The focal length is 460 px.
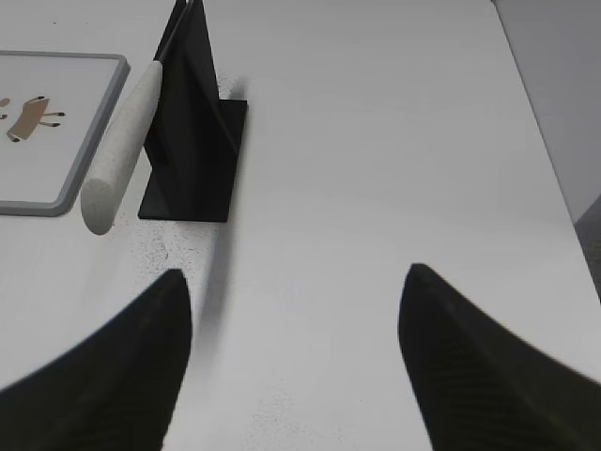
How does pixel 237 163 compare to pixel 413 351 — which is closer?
pixel 413 351

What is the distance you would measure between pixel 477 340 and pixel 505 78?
1.652 feet

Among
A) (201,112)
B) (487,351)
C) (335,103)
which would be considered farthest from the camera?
(335,103)

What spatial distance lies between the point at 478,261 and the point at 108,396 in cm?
35.7

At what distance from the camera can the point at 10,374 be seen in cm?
32.9

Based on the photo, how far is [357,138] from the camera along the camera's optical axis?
46.4 centimetres

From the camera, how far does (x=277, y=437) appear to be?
0.31 m

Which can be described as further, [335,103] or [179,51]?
[335,103]

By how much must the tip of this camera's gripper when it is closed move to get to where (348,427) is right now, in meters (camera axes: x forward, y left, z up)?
(0.188, -0.032, -0.121)

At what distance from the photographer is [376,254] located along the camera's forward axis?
386 mm

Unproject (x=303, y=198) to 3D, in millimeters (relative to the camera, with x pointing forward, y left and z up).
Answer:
(420, -1, 9)

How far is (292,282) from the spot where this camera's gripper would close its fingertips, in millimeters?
252

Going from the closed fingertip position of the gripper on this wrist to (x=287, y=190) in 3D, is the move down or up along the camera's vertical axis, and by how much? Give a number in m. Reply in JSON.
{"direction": "up", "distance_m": 0.042}

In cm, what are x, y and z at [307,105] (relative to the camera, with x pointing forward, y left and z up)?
(49.3, -0.6, 10.9)

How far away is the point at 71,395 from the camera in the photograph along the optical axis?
68 mm

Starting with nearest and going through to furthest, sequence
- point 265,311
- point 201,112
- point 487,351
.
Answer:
point 487,351 → point 265,311 → point 201,112

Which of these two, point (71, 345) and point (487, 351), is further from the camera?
point (71, 345)

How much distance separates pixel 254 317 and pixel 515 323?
197 millimetres

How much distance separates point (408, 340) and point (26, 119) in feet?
1.58

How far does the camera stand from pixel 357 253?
386mm

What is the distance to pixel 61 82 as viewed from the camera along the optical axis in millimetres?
503

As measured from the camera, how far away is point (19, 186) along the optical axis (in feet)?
1.37

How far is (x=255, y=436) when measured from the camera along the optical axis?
306 mm

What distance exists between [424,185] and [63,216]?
326 millimetres

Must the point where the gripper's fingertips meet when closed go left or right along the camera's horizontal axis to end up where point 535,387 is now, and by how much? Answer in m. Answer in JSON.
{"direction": "right", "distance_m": 0.036}

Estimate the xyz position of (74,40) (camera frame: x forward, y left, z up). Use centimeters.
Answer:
(55.5, 27.2, 20.0)

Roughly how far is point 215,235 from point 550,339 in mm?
274
